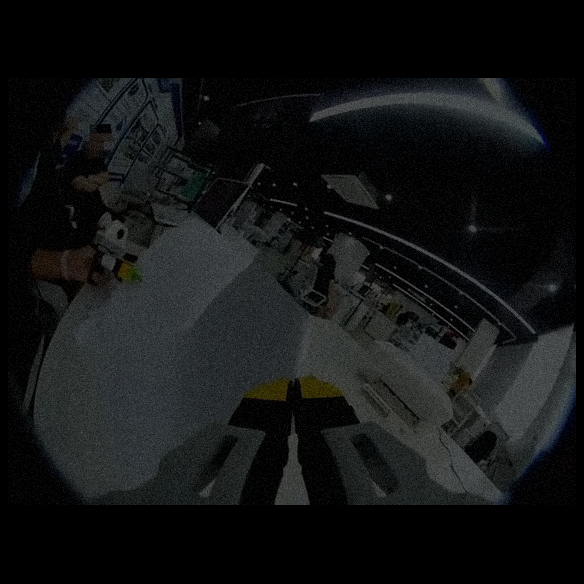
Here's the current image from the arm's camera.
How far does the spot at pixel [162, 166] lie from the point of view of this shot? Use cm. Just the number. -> 293
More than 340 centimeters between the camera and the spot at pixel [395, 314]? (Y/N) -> Y
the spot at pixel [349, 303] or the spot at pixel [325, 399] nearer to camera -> spot at pixel [325, 399]
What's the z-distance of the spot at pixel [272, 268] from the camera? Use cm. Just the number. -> 521
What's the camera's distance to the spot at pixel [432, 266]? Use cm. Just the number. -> 409
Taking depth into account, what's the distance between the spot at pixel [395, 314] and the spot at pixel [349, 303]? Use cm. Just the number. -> 246
